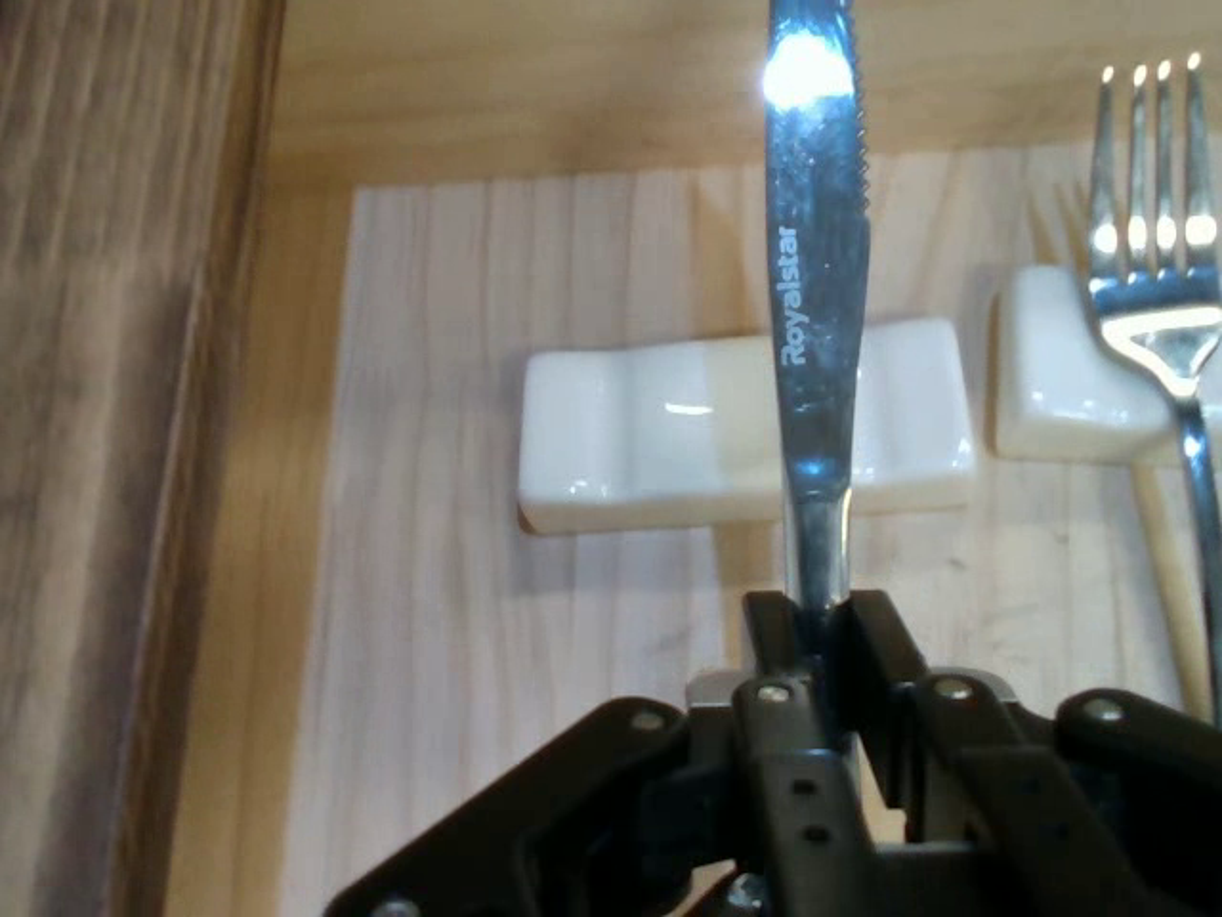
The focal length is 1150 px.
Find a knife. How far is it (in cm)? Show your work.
Location: (812, 94)
Opposite edges: (771, 323), (861, 321)
Size in the image = √((861 - 771)² + (323 - 321)²) = 90 px
Real size ≈ 1.3 cm
Depth = focal length · real size / size in the image = 1150 · 1.3 / 90 = 16.6 cm
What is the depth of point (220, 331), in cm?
20.0
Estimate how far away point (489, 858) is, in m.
0.107
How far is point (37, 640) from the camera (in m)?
0.181
